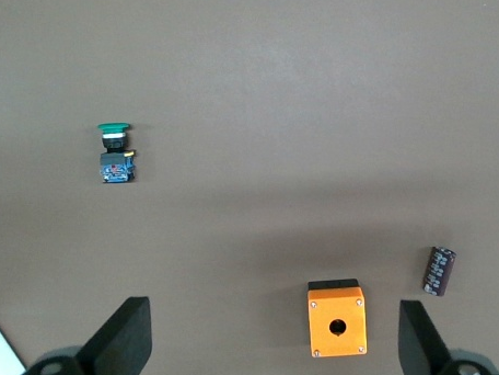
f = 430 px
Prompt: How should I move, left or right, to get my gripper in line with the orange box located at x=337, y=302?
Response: Right.

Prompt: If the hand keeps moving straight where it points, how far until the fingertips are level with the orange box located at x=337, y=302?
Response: 14.3 inches.

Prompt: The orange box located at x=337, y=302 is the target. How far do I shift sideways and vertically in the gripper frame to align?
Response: Right by 2.1 inches, down by 6.7 inches.

